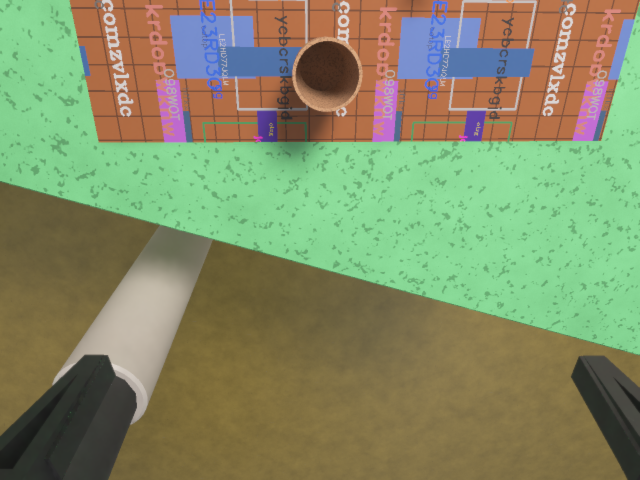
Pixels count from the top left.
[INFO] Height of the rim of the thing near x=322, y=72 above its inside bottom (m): 0.063
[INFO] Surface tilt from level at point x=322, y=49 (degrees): 0
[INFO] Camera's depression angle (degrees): 64
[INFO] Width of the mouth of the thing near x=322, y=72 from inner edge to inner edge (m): 0.039
